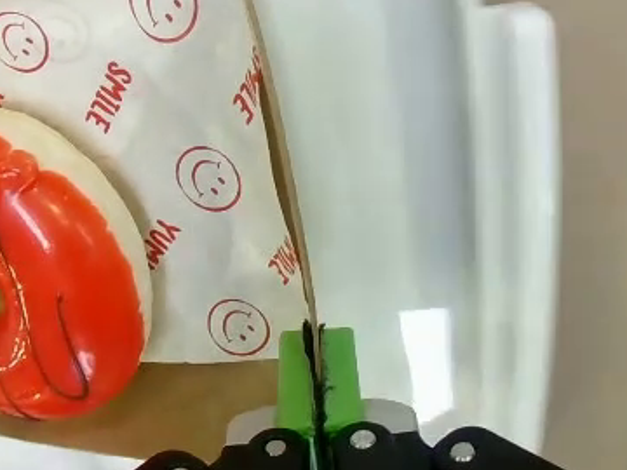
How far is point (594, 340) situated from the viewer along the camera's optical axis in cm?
20.4

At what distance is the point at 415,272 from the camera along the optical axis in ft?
0.604

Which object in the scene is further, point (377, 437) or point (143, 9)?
point (143, 9)

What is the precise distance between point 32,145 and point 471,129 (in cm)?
10.6

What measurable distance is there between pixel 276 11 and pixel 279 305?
3.22 inches

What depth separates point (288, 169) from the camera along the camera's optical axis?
15.3 centimetres

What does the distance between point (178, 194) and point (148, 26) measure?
1.78 inches

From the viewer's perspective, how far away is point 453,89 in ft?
0.506

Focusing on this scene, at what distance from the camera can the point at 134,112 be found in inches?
6.14

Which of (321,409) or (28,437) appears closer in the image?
(321,409)

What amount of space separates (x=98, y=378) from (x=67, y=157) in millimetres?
58

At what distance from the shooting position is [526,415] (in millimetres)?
185

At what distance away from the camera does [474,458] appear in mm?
103

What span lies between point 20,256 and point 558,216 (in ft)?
0.491

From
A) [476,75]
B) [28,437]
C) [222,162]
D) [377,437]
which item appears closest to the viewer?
[377,437]

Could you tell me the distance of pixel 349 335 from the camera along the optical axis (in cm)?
14.5

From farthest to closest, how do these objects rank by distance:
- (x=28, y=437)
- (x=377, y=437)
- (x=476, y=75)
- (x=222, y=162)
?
1. (x=28, y=437)
2. (x=222, y=162)
3. (x=476, y=75)
4. (x=377, y=437)

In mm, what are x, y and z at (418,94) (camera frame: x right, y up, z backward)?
(27, 36, -158)

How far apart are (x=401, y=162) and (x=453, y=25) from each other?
0.040m

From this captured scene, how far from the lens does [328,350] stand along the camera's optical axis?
14.0cm

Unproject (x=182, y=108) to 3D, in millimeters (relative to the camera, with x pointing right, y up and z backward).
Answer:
(-33, 32, -155)

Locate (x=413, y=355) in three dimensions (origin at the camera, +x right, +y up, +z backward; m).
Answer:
(0.032, -0.039, -0.199)
